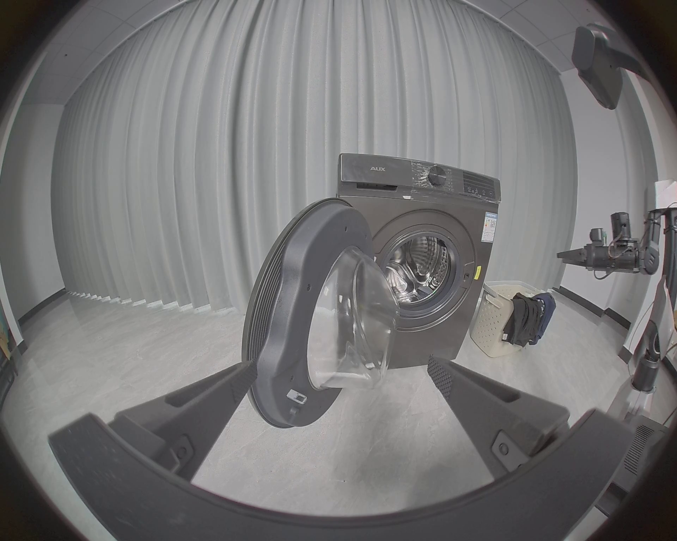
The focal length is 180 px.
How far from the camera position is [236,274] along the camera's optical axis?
42.20 inches

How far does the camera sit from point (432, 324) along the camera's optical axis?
26.66 inches

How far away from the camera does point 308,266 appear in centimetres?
21.5

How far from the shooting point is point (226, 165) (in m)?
0.841

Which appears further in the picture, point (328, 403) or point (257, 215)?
point (257, 215)

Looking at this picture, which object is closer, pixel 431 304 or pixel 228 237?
pixel 431 304

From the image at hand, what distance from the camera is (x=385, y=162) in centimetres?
48.0

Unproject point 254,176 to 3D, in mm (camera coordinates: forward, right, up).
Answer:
(897, -464, 521)

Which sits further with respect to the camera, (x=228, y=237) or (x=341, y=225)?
(x=228, y=237)

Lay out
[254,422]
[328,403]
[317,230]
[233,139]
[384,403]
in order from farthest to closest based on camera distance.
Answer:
1. [233,139]
2. [384,403]
3. [254,422]
4. [328,403]
5. [317,230]

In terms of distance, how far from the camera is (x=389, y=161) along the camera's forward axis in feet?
1.575

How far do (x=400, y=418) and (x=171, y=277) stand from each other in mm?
1585

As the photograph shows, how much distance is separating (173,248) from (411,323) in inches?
58.58

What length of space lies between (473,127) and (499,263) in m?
1.059

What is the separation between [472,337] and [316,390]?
41.91 inches

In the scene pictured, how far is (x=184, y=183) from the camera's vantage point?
0.861 m

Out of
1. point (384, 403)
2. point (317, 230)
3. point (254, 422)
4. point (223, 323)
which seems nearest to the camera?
point (317, 230)

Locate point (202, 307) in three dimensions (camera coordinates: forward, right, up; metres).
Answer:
(1.155, -0.998, -0.277)

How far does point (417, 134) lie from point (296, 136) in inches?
27.91

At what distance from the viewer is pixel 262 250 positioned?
41.77 inches

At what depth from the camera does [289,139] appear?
0.844 metres

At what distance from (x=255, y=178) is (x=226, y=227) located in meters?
0.335

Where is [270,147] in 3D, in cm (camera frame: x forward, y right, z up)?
(87.1, -37.1, 68.1)
